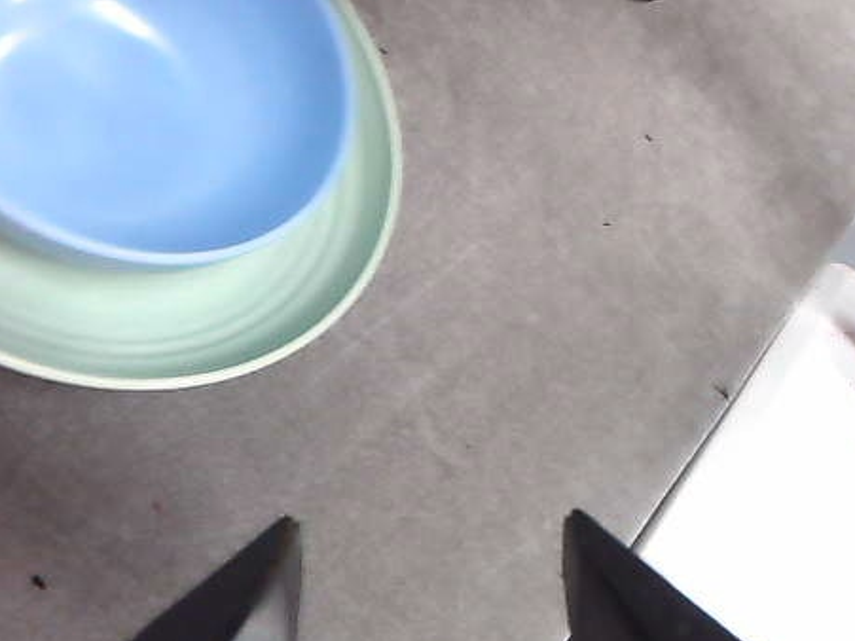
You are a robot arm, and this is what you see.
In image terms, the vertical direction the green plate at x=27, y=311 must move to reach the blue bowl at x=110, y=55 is up.
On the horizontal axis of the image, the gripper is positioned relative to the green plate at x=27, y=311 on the right.
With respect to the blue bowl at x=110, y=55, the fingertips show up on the right side of the frame.
